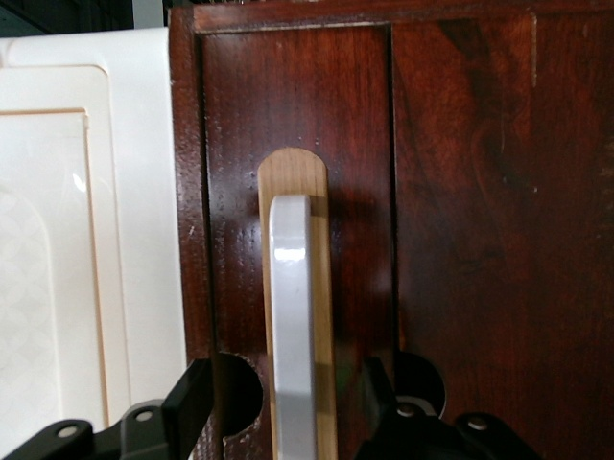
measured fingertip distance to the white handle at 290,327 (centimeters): 4
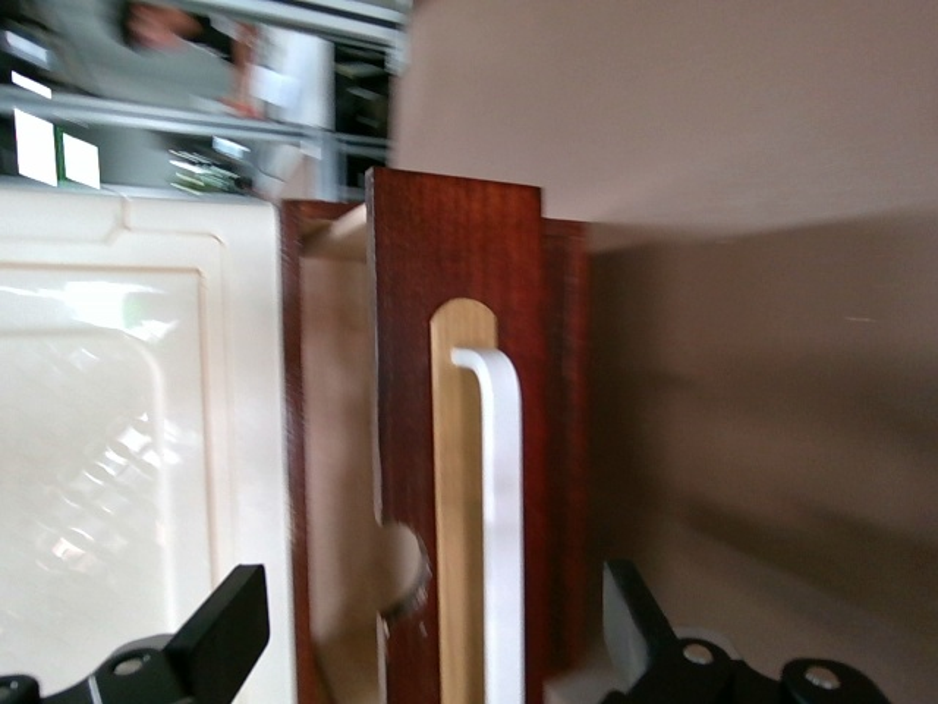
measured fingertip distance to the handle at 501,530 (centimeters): 5
